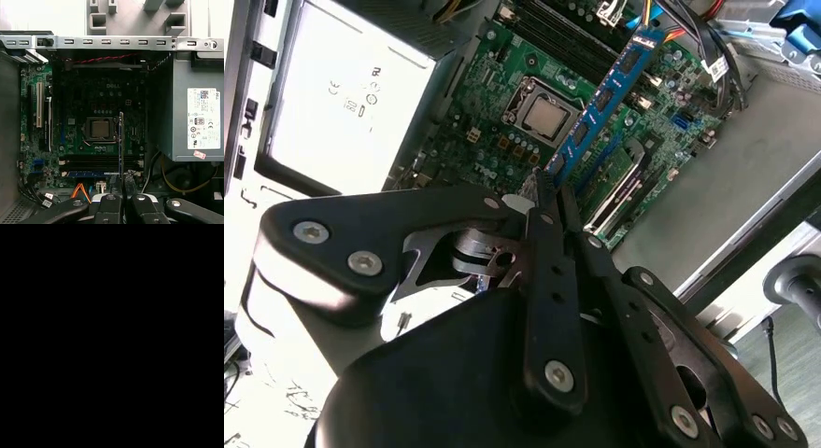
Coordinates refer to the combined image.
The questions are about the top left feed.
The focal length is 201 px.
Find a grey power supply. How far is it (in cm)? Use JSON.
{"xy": [201, 113], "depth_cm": 25.4}
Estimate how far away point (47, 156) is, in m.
0.390
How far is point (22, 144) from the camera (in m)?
0.388
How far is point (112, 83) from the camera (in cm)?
39.5
